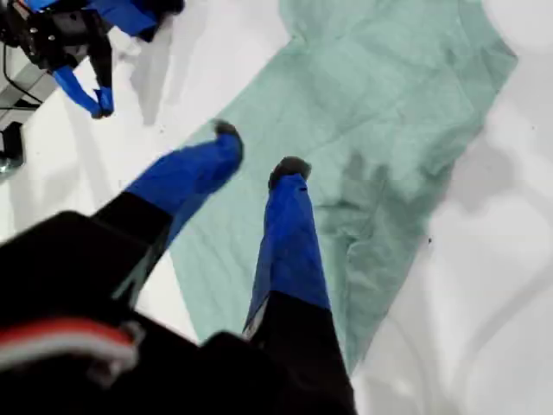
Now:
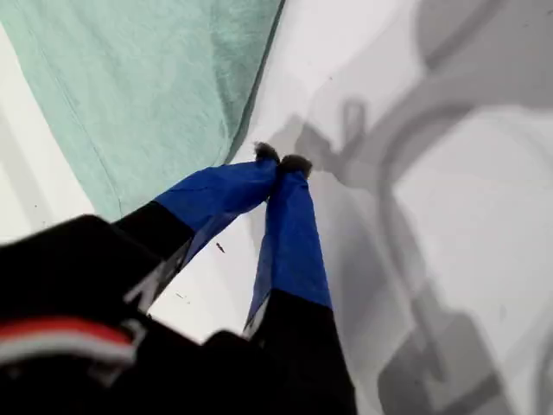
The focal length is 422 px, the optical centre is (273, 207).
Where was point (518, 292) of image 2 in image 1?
out of view
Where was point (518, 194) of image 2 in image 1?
out of view
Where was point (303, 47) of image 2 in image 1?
[428, 340]
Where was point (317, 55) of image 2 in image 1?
[436, 347]
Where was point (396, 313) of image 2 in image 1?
out of view
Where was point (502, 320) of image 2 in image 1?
out of view
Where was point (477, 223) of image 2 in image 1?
out of view
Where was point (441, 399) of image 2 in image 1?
out of view
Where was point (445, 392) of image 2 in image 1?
out of view
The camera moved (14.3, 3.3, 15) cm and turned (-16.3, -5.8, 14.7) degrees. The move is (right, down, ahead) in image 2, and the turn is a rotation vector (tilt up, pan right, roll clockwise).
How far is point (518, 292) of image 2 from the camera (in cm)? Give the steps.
Same point in image 1: out of view, so can't triangulate
Depth by eye ≈ 14.2 cm
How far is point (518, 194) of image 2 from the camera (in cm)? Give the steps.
Same point in image 1: out of view, so can't triangulate
Depth by eye ≈ 13.3 cm
